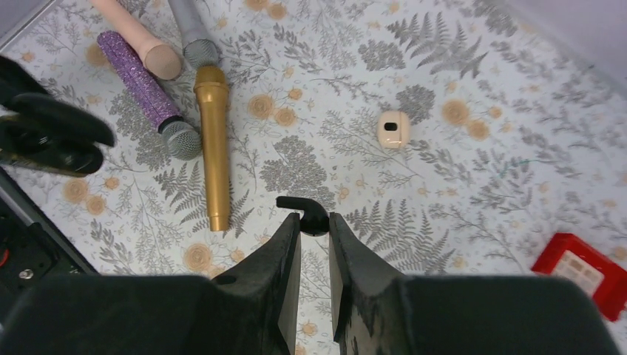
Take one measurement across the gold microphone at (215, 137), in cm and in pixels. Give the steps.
Physical span ≈ 23.0 cm
Opposite edges: (208, 66), (226, 229)
Span in the image = √((226 - 208)² + (229 - 66)²) = 164 px
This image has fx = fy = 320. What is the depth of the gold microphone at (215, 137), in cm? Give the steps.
Distance from the camera = focal length × physical span / span in the image = 320 × 23.0 / 164 = 44.9 cm
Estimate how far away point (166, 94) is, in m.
0.47
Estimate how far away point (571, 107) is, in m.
0.46
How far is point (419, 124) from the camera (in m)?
0.47
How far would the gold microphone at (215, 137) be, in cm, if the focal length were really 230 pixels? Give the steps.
Distance from the camera = focal length × physical span / span in the image = 230 × 23.0 / 164 = 32.3 cm
